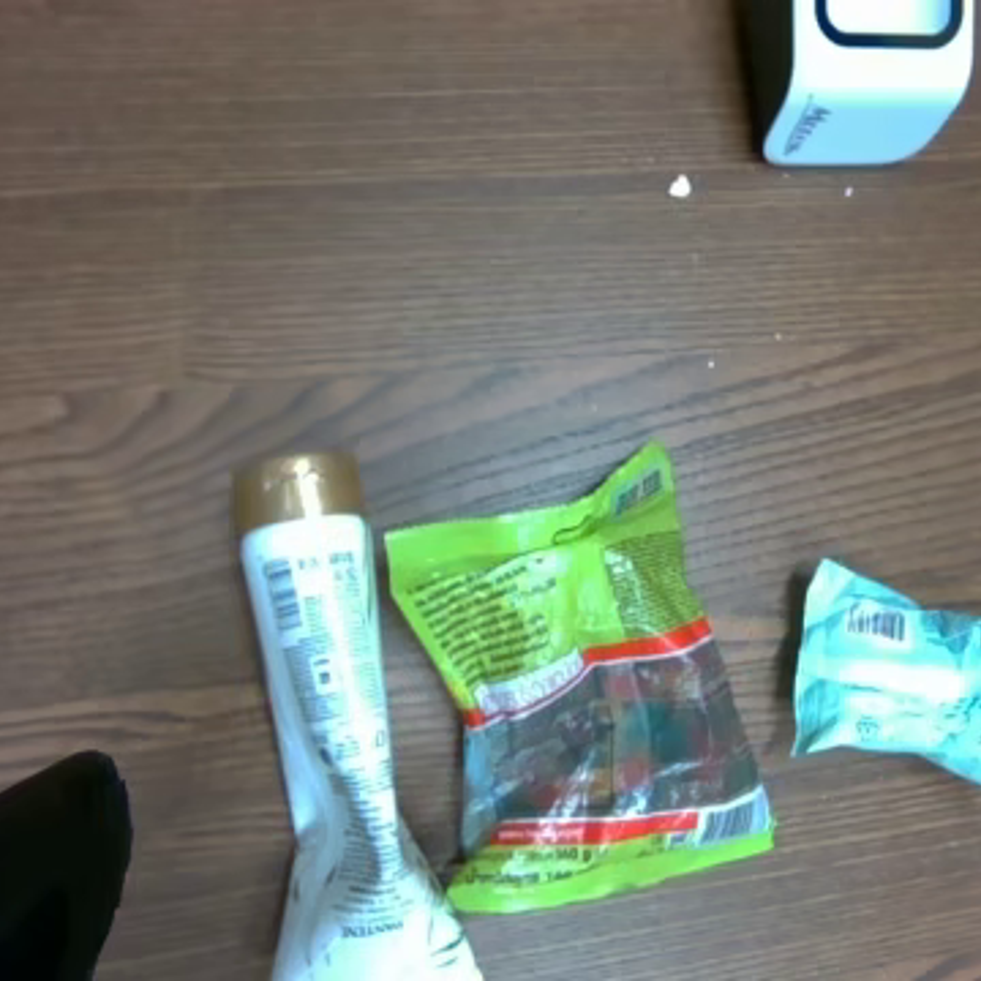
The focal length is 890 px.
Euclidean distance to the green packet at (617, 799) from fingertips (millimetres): 264
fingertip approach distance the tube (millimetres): 134
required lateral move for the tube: left
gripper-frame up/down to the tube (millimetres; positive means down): 190
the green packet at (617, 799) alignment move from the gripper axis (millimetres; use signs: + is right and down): [14, 186]
